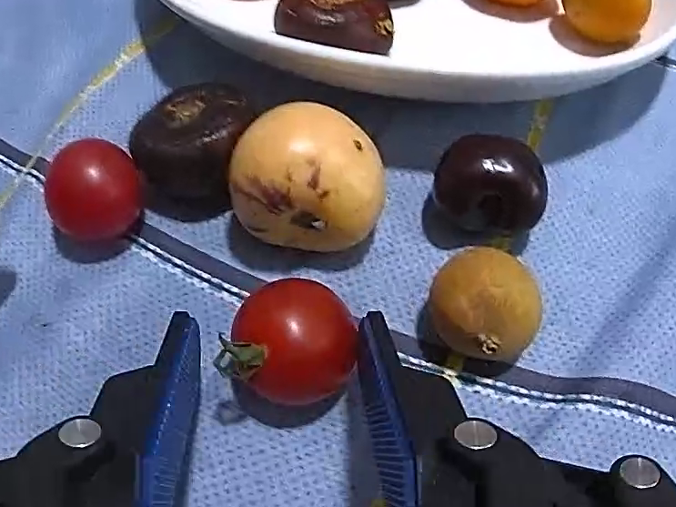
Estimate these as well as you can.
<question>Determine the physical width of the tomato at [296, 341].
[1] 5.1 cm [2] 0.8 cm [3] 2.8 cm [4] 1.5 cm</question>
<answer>[3]</answer>
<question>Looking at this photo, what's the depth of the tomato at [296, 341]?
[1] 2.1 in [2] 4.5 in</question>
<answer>[2]</answer>
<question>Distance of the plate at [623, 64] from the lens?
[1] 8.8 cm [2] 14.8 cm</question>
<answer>[2]</answer>
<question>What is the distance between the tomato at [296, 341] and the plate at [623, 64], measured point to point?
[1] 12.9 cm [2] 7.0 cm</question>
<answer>[1]</answer>
